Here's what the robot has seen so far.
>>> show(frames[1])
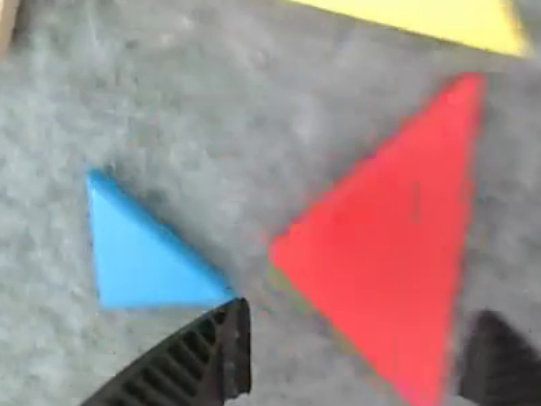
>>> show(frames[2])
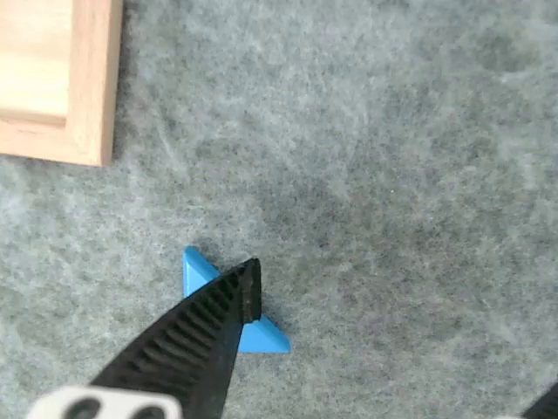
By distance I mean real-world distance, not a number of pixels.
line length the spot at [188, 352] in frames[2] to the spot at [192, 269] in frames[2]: 4.6 centimetres
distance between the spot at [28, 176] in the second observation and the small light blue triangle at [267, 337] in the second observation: 9.7 centimetres
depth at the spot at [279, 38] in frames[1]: 14.9 centimetres
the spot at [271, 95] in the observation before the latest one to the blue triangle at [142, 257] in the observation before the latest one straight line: 5.1 centimetres
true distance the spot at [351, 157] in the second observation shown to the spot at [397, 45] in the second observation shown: 3.8 centimetres
